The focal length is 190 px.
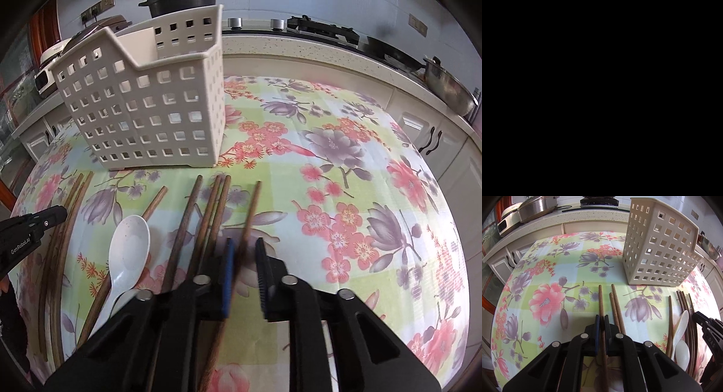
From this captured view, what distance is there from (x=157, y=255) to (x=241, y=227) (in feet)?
0.228

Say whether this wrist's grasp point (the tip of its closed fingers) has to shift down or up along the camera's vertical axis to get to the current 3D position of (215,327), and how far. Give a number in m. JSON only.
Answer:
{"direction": "down", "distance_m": 0.047}

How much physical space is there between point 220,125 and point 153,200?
0.099 m

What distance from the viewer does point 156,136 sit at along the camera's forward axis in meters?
0.142

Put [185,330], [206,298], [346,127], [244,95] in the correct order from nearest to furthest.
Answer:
[185,330], [206,298], [346,127], [244,95]

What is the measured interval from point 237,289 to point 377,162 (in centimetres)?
21.6

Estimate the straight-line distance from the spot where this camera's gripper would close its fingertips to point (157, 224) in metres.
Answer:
0.075

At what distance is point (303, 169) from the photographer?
0.576 ft

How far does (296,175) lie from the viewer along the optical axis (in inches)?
6.75

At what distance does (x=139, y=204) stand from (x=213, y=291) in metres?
0.120

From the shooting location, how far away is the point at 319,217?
0.478 feet

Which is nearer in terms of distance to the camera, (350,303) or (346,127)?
(350,303)

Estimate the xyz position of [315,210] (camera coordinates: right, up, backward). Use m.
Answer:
(0.062, -0.009, -0.150)

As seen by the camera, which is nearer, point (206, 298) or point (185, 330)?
point (185, 330)

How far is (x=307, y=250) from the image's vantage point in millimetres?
130

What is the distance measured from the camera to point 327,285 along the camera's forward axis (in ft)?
0.375

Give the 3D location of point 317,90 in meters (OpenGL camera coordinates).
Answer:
(0.151, 0.218, -0.303)

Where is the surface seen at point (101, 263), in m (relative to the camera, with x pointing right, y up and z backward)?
(-0.122, -0.056, -0.121)

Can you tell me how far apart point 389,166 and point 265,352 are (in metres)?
0.244

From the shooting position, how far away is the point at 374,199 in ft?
0.511

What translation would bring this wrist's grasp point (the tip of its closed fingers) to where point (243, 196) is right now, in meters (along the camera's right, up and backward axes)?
(0.000, 0.039, -0.029)

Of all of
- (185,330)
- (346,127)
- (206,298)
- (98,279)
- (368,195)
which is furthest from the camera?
(346,127)

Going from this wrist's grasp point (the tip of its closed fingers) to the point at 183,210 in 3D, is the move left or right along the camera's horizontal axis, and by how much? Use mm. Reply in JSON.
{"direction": "left", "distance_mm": 50}

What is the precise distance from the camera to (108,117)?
11.9 cm

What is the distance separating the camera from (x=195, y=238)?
136 mm

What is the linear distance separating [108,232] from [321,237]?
0.185 meters

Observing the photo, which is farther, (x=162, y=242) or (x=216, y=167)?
(x=216, y=167)
